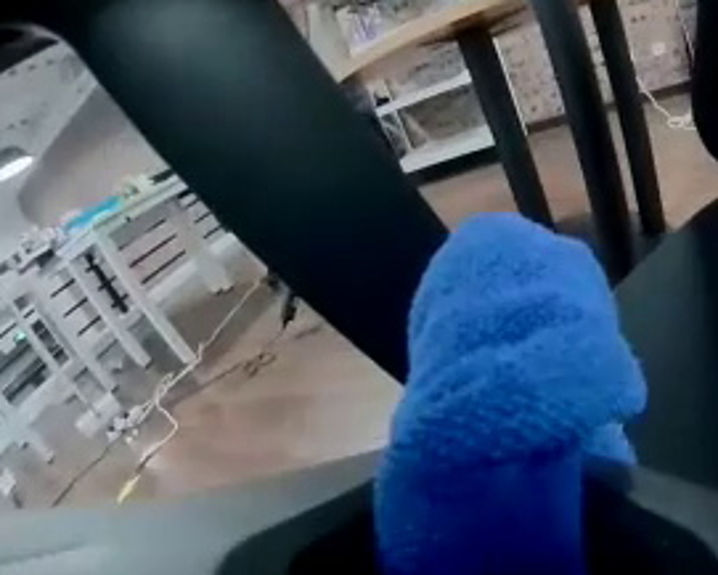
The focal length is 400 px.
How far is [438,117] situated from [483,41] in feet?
7.415

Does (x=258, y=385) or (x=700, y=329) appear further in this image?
(x=258, y=385)

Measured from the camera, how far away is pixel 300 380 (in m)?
1.365

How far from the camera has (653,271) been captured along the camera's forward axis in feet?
0.483

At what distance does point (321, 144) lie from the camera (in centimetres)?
12.5

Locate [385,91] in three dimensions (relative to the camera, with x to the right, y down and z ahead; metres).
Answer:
(0.143, -1.481, 2.860)

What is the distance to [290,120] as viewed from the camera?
0.395 ft

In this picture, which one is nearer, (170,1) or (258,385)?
(170,1)

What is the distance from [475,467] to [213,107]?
0.381 ft

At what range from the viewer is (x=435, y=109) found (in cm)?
276.1

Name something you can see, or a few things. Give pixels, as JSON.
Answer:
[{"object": "cloth", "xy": [504, 369]}]

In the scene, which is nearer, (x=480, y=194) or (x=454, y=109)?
(x=480, y=194)

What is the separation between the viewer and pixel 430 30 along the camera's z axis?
0.522 meters

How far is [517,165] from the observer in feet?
2.572

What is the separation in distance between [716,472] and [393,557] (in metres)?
0.086

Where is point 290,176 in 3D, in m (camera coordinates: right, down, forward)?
(-0.022, -0.034, 0.126)

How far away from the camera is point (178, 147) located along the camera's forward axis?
0.117 m
